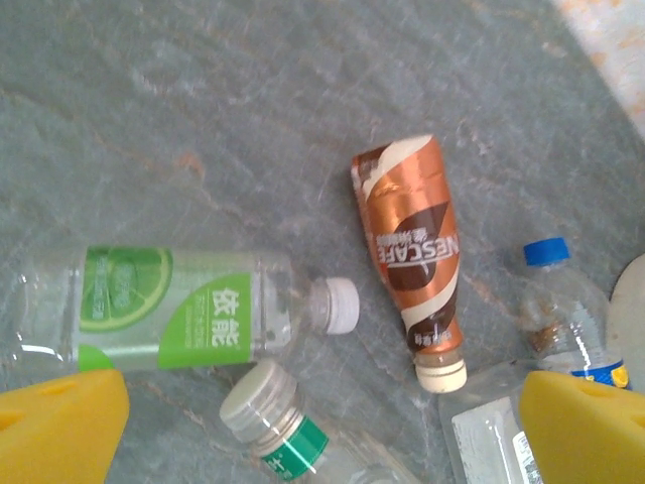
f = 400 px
Input: How far off is pixel (x=582, y=124) from whoever took this picture (mm)? Number only.
Output: 407
Input: What's the length of the vector from the green-labelled bottle seen at (x=172, y=308) to the brown coffee bottle seen at (x=412, y=262) (mm)? Number only.
Output: 137
Input: I need the actual distance from pixel (x=302, y=102) to pixel (x=63, y=256), not the on-screen one. Report lengths in mm. Number only.
Output: 186
